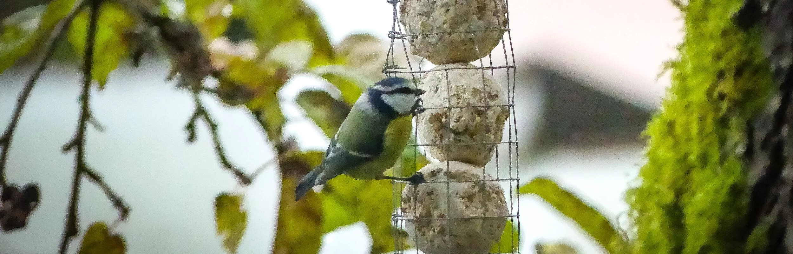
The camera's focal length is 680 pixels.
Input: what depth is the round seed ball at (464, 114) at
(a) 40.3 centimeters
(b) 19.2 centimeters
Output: a
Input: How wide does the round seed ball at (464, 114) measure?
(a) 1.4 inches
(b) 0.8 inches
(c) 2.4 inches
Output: c
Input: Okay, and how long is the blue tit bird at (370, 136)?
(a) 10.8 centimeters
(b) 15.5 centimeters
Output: a
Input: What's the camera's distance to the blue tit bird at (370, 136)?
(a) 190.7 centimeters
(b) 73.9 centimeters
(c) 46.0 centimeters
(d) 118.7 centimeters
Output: c
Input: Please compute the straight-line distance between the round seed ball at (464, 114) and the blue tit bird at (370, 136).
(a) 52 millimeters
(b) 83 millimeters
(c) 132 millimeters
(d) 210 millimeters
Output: b
